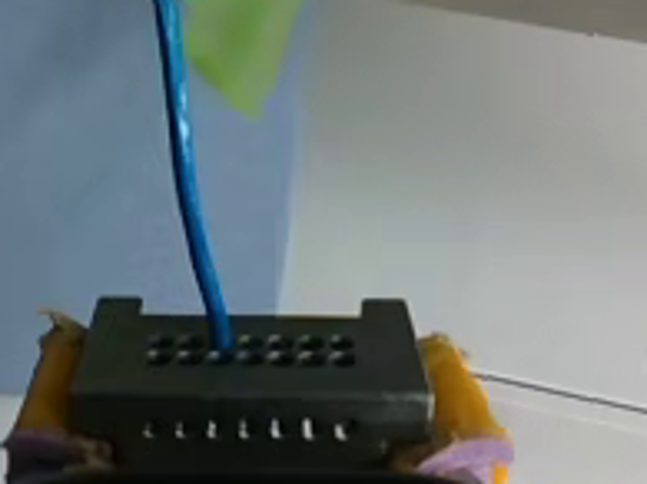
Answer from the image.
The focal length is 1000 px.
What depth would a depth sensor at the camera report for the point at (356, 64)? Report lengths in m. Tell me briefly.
From the viewpoint of this photo, the point at (356, 64) is 0.983 m away.
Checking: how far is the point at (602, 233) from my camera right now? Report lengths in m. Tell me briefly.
The z-distance from the camera to the point at (602, 233) is 0.967 m.
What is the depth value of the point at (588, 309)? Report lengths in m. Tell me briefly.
In this image, the depth of the point at (588, 309) is roughly 0.952 m.
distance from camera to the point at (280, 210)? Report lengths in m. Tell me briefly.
Along the camera's viewing axis, the point at (280, 210) is 0.822 m out.
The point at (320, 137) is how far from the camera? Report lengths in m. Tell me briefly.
The z-distance from the camera to the point at (320, 137) is 0.971 m.
